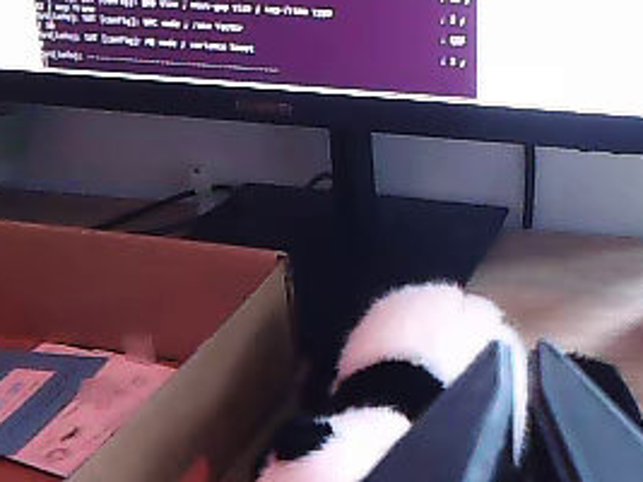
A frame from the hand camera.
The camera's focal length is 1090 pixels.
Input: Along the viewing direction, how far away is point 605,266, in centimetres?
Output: Approximately 65.7 centimetres
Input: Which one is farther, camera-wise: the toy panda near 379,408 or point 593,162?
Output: Point 593,162
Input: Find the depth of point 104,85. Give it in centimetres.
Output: Approximately 64.9 centimetres
